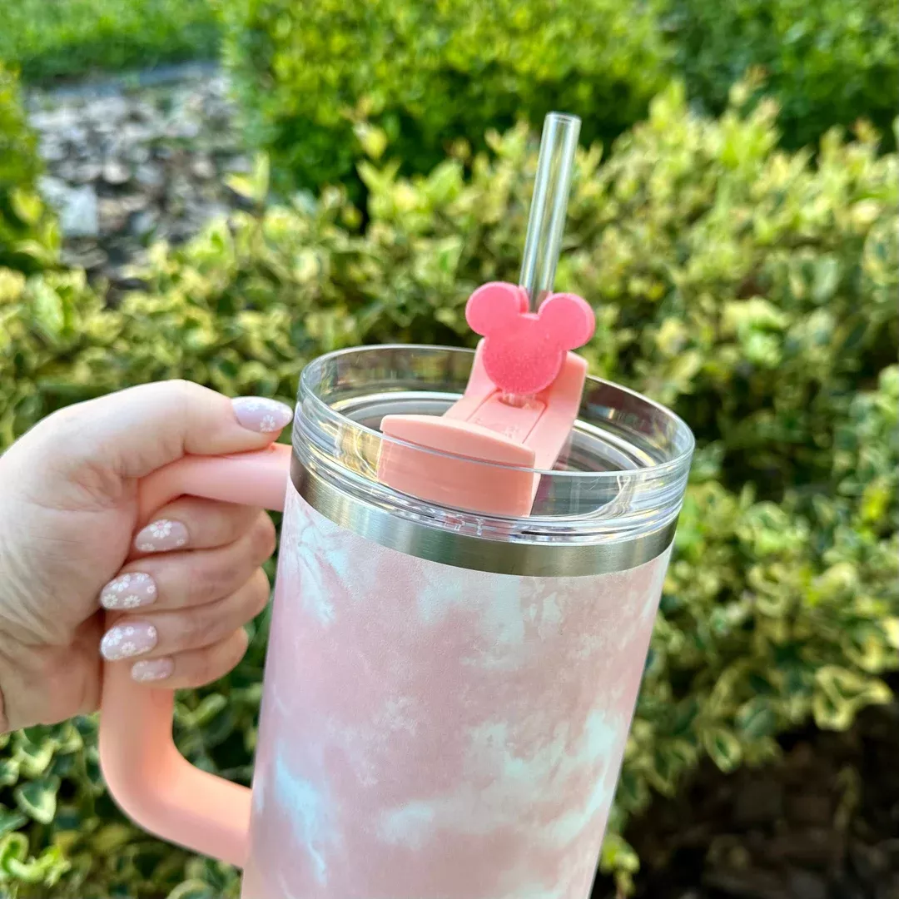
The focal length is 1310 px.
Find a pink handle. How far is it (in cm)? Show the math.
Location: (150, 710)
Edge pixels: (161, 836), (215, 459)
Size in pixels = sqrt((215 - 161)**2 + (836 - 459)**2) = 381 px
Physical size ~ 10.8 cm
Depth = focal length * physical size / size in pixels = 1310 * 10.8 / 381 = 37.1 cm
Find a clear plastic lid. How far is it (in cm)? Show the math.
Location: (568, 496)
Edge pixels: (299, 410), (684, 488)
Size in pixels = sqrt((684 - 299)**2 + (488 - 410)**2) = 393 px
Physical size ~ 9.6 cm
Depth = focal length * physical size / size in pixels = 1310 * 9.6 / 393 = 32.0 cm
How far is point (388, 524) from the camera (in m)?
0.30
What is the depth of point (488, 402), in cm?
33.8
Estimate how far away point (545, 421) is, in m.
0.33
